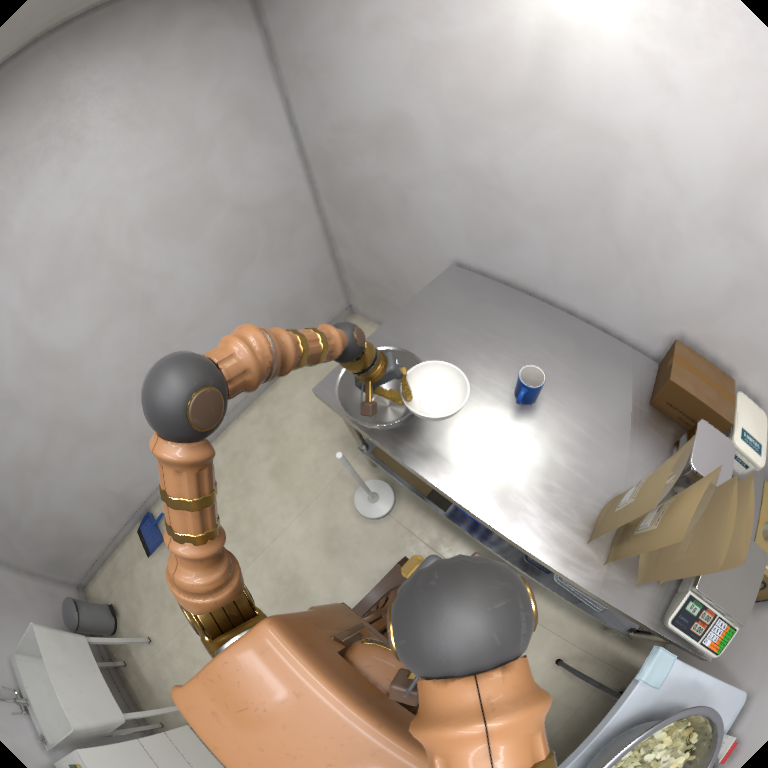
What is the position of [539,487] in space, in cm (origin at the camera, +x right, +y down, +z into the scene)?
(40.7, 27.1, 72.8)

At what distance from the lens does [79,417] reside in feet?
3.578

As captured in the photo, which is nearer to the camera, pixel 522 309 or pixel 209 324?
pixel 522 309

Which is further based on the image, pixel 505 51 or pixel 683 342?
pixel 683 342

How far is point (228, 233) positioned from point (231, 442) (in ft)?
4.215

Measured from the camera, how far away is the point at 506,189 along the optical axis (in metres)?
0.875

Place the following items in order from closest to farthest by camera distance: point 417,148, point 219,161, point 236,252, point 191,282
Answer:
point 417,148, point 219,161, point 191,282, point 236,252

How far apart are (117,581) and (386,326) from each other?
2.508 m

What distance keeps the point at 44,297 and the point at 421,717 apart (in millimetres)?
1694

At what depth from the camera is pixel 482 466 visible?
795 mm

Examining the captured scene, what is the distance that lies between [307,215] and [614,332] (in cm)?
168.1

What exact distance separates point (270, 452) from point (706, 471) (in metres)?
2.016

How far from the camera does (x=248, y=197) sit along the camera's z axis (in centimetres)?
131.6

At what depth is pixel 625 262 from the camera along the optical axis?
0.741 m

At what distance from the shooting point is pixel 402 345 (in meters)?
1.084

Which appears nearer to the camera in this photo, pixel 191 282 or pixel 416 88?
pixel 416 88

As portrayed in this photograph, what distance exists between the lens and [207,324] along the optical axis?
1522 mm

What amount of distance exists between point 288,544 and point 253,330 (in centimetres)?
148.8

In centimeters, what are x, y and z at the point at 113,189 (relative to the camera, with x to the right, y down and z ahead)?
(-113.4, -81.5, 79.2)

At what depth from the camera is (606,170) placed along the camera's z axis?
58.4 cm

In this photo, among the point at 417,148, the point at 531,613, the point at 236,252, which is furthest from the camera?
the point at 236,252

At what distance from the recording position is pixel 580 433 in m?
0.784

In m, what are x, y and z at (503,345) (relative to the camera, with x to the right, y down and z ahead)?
(0.404, -0.130, 1.010)
